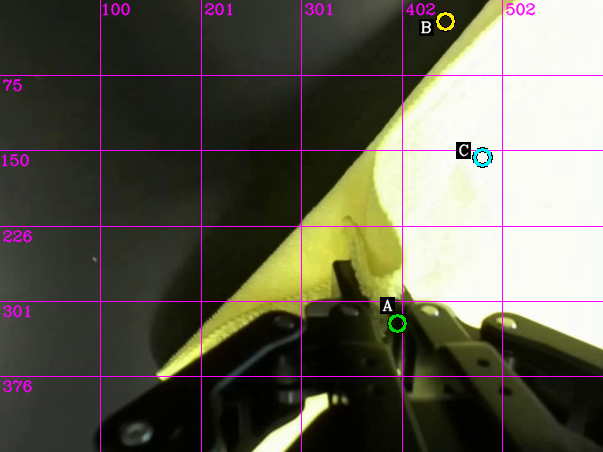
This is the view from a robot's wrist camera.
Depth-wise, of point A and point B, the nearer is point A.
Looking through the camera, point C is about 0.215m away.
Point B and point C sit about 0.062m from each other.
